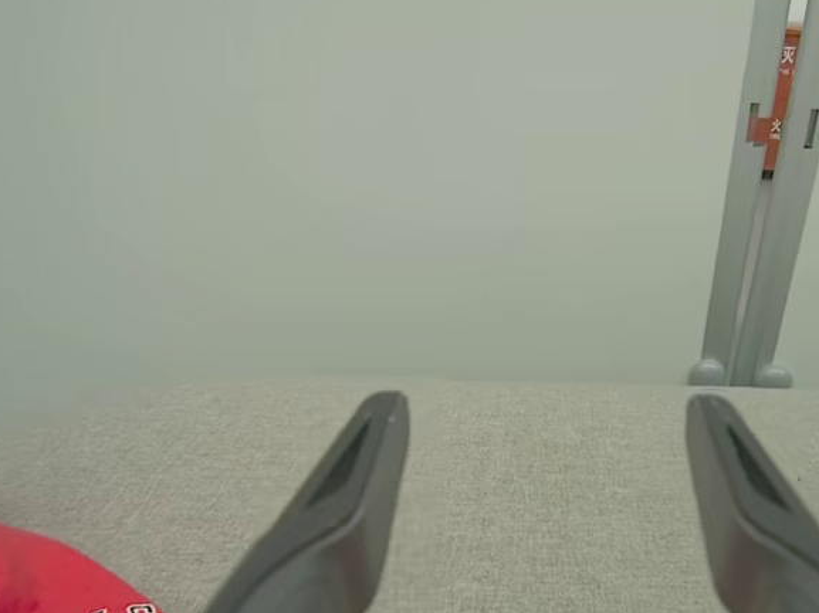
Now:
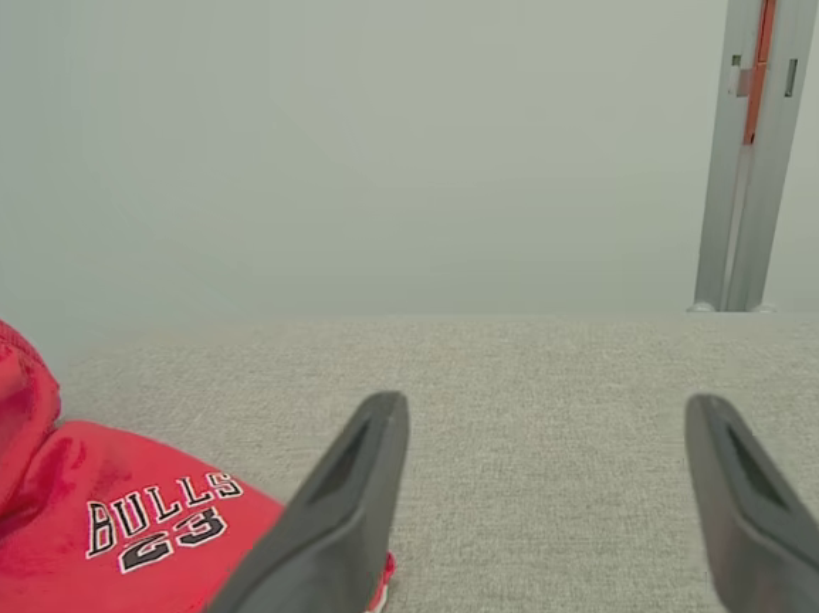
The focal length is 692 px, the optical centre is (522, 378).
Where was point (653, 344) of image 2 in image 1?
[664, 434]
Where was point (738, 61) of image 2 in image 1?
[756, 110]
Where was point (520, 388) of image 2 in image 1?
[511, 490]
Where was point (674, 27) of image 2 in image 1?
[689, 71]
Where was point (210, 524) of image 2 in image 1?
out of view
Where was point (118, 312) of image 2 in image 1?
[86, 349]
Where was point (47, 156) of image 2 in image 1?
[15, 184]
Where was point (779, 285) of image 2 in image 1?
[792, 344]
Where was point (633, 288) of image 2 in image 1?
[637, 342]
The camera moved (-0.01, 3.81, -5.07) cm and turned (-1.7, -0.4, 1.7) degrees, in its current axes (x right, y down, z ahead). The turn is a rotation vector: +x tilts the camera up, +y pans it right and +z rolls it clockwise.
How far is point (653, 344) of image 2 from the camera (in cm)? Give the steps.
Same point in image 1: (664, 434)
Lens distortion: small
Without the rotation = (664, 434) rotated by (1.7, 0.4, -1.7) degrees = (670, 409)
Disparity in y = 409 − 344 = 65 px
Pixels from centre = 409 − 378 = 31 px
Depth = (focal length × move down − pixels from centre × move ahead) / disparity = (692 × 3.81 − 31 × (-5.07)) / 65 = (2636.52 − (-157.17)) / 65 = 2793.69 / 65 = 43.0 cm
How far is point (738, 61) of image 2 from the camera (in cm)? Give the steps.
Same point in image 1: (756, 110)
Lens distortion: small
Without the rotation = (756, 110) rotated by (1.7, 0.4, -1.7) degrees = (756, 78)
Disparity in x = 756 − 738 = 18 px
Pixels from centre = 756 − 522 = 234 px
Depth = (focal length × move right − pixels from centre × move ahead) / disparity = (692 × (-0.01) − 234 × (-5.07)) / 18 = (-6.92 − (-1186.38)) / 18 = 1179.46 / 18 = 65.5 cm
